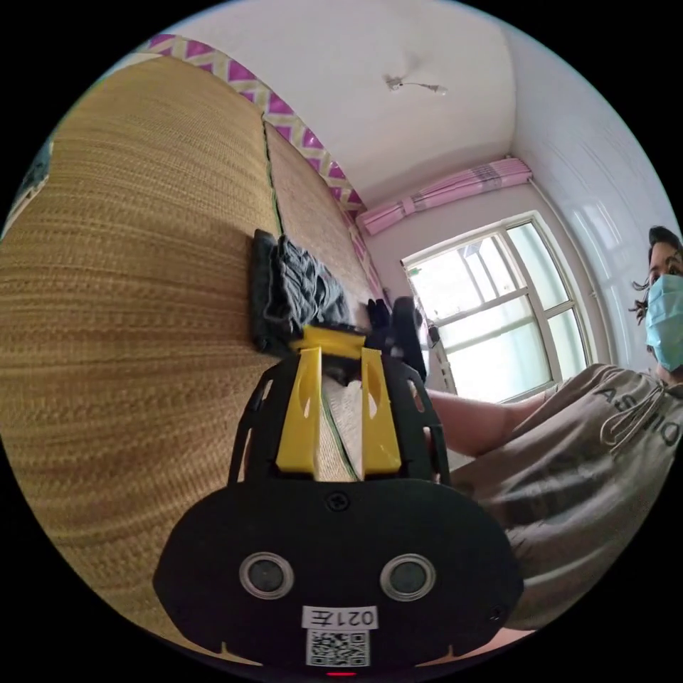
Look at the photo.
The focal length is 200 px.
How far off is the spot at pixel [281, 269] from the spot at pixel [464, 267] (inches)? 88.7 in
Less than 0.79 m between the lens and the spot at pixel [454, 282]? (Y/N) N
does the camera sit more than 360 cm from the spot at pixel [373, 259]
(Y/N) N
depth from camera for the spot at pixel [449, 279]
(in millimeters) Estimated at 1979 mm.
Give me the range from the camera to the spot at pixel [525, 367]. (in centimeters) Roughly 161.3 cm.
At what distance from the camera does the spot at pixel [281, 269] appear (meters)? About 0.328 m from the camera.
